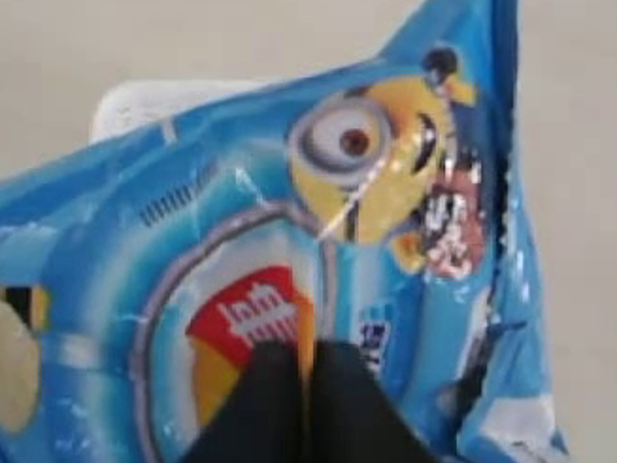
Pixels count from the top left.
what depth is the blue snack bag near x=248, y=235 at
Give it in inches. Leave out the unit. 5.4
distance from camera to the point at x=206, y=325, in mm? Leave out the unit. 136
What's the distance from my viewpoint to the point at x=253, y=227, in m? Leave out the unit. 0.138
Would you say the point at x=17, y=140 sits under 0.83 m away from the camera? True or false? true
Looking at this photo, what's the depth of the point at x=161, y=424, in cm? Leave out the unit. 13.5
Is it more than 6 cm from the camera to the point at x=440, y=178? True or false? true
